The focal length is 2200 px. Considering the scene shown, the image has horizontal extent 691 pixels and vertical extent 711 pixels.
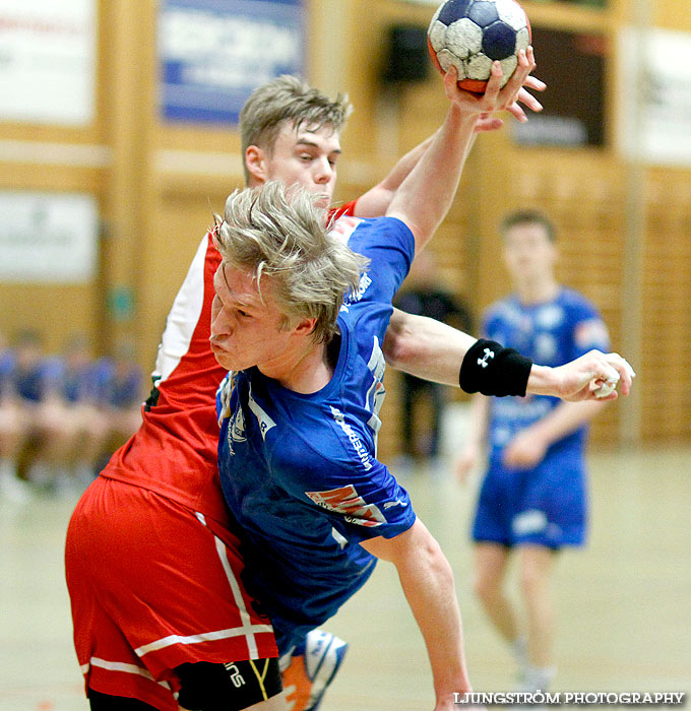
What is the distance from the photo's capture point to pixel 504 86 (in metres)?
4.84

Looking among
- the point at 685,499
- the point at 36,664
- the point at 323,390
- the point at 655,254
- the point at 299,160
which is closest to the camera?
the point at 323,390

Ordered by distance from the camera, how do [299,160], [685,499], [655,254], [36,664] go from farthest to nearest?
[655,254] → [685,499] → [36,664] → [299,160]

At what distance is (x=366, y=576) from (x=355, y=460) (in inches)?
47.6

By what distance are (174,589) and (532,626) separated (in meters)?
4.19

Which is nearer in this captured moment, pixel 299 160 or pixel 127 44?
pixel 299 160

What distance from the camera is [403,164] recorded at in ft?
18.0

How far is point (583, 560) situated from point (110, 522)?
31.2 feet

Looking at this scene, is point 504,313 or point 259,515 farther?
point 504,313

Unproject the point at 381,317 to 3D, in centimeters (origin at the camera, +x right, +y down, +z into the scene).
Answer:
(8, -8, 478)

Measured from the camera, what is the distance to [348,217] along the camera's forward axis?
5168mm

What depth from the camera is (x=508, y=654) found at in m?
10.00

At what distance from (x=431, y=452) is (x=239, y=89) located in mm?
4135

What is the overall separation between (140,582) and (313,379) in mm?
646

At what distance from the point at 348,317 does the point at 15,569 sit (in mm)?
8653

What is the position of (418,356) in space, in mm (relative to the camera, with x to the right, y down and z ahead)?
(166, 1, 5031)

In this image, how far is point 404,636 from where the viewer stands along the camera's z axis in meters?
10.5

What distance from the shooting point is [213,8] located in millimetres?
21719

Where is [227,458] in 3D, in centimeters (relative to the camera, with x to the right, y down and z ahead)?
(-25, 22, 464)

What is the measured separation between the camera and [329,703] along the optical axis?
28.6 feet

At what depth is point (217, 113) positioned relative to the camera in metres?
22.1

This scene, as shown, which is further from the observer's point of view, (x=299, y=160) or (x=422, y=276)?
(x=422, y=276)

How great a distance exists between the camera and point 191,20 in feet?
70.6
